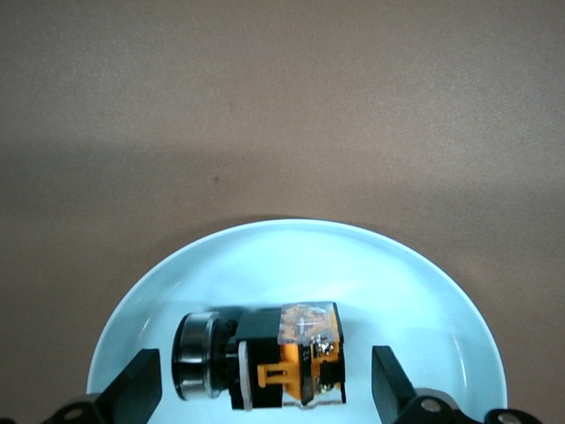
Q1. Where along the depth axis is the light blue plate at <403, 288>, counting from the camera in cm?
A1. About 16.3 cm from the camera.

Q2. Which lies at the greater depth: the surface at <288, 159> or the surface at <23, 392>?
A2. The surface at <23, 392>.

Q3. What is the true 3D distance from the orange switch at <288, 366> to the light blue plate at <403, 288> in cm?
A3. approx 6.3 cm

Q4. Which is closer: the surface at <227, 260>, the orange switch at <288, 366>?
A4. The orange switch at <288, 366> is closest.

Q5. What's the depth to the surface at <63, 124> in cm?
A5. It's 16.0 cm away.

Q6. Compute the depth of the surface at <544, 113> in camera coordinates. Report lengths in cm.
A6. Close to 15.1 cm.

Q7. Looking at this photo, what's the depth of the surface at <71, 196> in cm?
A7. Close to 16.6 cm.

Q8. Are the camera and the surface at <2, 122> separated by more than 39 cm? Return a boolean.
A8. False

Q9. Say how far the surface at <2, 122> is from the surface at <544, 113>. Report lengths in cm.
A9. approx 23.2 cm

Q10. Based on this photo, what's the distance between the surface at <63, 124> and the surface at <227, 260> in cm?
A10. Roughly 9.2 cm.

